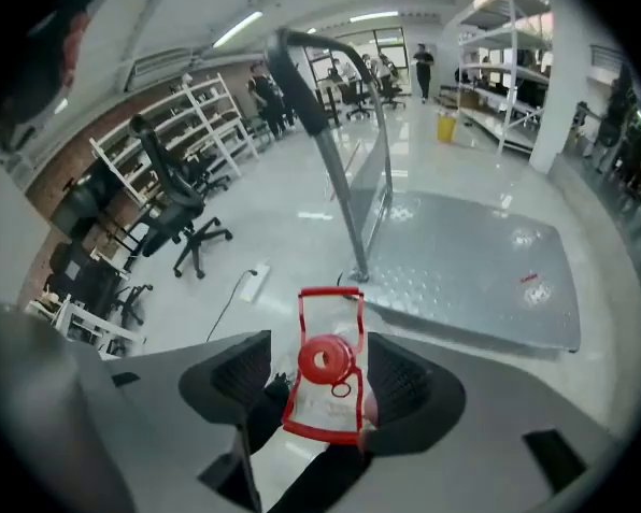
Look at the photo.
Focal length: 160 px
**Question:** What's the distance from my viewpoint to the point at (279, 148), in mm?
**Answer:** 2445 mm.

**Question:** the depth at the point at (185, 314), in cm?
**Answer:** 96 cm.

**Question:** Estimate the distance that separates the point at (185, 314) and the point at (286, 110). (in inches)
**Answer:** 155 in.

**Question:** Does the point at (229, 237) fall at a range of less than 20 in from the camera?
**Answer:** No.

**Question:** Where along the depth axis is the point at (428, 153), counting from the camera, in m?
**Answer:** 1.30 m.

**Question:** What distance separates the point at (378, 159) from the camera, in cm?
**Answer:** 47 cm.

